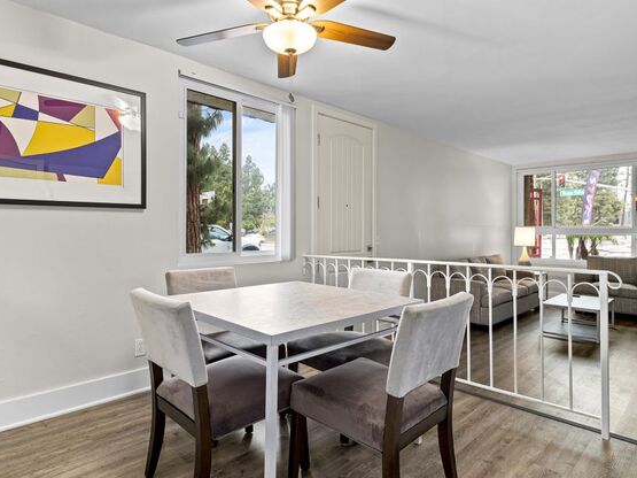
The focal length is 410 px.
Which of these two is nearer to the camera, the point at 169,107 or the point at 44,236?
the point at 44,236

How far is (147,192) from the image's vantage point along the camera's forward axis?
2.71 m

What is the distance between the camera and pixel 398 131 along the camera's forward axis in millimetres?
4779

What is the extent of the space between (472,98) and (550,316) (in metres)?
3.08

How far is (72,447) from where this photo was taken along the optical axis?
2.00 meters

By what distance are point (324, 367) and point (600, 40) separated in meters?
2.59

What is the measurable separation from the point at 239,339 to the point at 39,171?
1.46m

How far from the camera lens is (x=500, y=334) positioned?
4.29 m

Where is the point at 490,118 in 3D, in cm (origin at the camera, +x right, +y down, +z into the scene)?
(183, -128, 434)

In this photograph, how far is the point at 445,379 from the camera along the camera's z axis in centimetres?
163

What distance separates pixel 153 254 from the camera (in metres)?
2.73

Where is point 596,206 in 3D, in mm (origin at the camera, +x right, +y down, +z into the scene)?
(4367, -514, 6439)

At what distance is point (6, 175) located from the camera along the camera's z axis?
7.05 ft

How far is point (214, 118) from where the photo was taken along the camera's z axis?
10.3 feet

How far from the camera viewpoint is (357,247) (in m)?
4.21

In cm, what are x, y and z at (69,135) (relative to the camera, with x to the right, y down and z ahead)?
(-145, -61, 235)

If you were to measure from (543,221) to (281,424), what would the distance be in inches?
253

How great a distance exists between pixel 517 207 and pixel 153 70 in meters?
6.57

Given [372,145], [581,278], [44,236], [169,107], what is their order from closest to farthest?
[44,236] < [169,107] < [372,145] < [581,278]

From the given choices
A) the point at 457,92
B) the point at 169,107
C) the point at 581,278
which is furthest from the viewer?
the point at 581,278

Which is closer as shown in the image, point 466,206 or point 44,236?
point 44,236

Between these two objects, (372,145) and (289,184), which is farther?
(372,145)

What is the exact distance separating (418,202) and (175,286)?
3.51 meters
